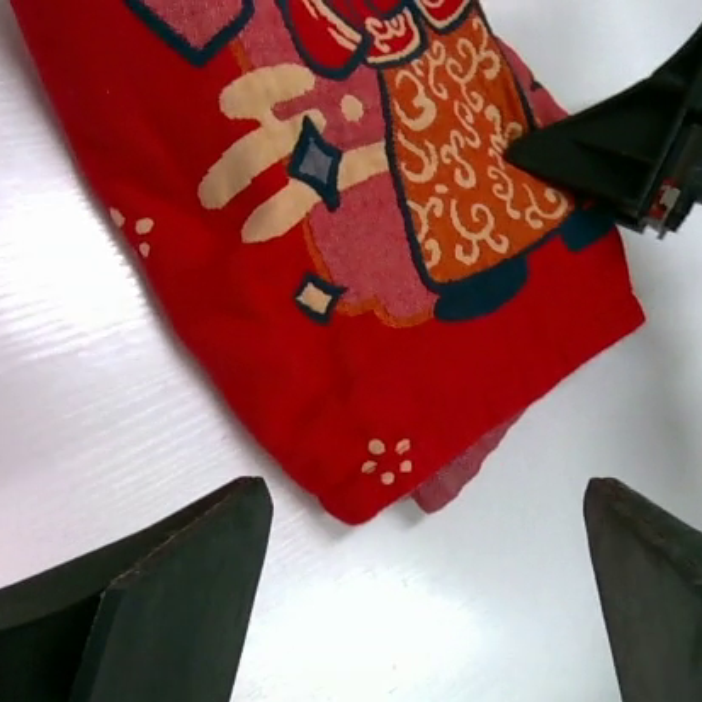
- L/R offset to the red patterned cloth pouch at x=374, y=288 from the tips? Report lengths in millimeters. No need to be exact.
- left by 28 mm
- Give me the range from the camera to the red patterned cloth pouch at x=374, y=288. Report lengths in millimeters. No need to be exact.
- about 301 mm
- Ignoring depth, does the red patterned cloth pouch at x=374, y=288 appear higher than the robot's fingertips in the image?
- yes
